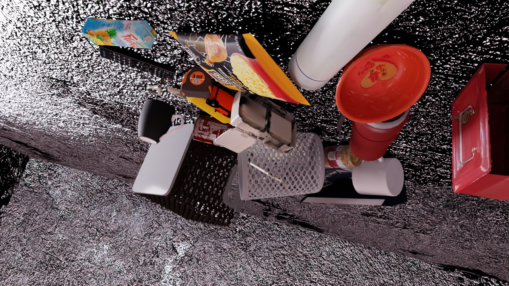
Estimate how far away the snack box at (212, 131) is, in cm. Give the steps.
Opposite edges: (197, 118), (233, 127)
Actual size: about 9.7 cm
Apparent size = sqrt((233 - 197)^2 + (127 - 118)^2) = 37 px
Focal length: about 360 px
Depth = focal length * actual size / apparent size = 360 * 9.7 / 37 = 94.4 cm
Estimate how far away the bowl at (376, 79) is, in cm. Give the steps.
Opposite edges: (337, 83), (428, 83)
Actual size: about 12.8 cm
Apparent size = 428 - 337 = 91 px
Depth = focal length * actual size / apparent size = 360 * 12.8 / 91 = 50.6 cm
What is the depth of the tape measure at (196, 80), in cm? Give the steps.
Opposite edges: (197, 66), (197, 97)
Actual size: about 6.2 cm
Apparent size = 97 - 66 = 31 px
Depth = focal length * actual size / apparent size = 360 * 6.2 / 31 = 72.0 cm
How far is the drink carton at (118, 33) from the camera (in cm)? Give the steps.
Opposite edges: (82, 29), (155, 34)
Actual size: about 12.6 cm
Apparent size = sqrt((155 - 82)^2 + (34 - 29)^2) = 73 px
Depth = focal length * actual size / apparent size = 360 * 12.6 / 73 = 62.1 cm
